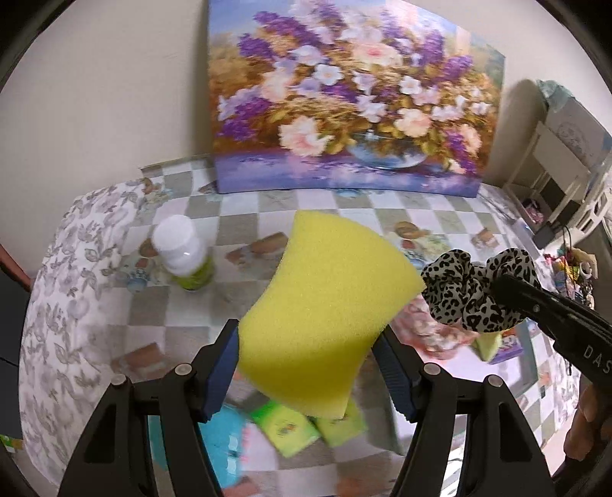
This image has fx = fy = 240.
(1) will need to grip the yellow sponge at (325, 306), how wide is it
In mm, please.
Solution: 57 millimeters or so.
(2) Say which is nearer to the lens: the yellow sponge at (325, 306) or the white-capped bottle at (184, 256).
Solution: Closer: the yellow sponge
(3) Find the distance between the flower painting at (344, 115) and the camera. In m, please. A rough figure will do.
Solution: Roughly 0.33 meters.
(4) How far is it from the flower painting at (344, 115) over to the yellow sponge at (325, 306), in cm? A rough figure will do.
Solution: Straight line: 35 centimeters.
